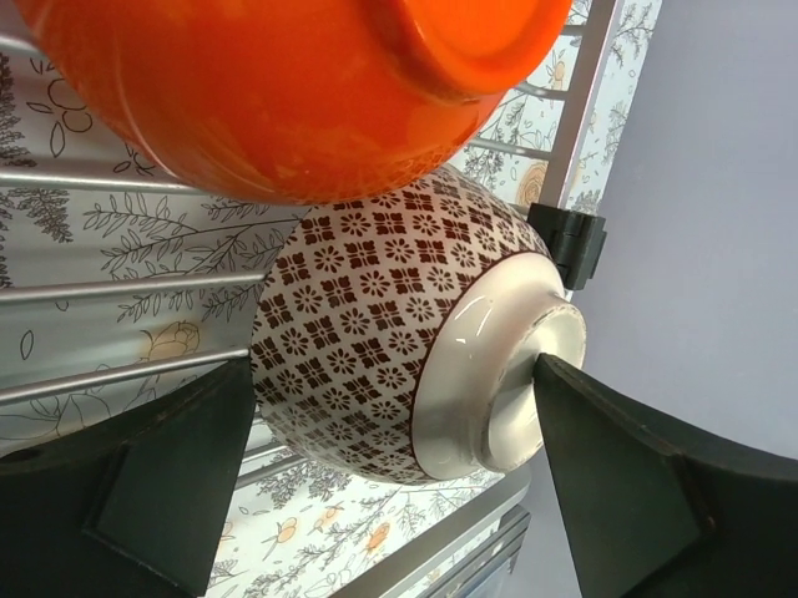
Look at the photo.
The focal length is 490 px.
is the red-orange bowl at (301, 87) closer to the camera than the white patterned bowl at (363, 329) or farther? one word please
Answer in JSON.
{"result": "closer"}
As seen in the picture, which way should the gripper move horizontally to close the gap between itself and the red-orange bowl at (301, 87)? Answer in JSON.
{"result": "left"}
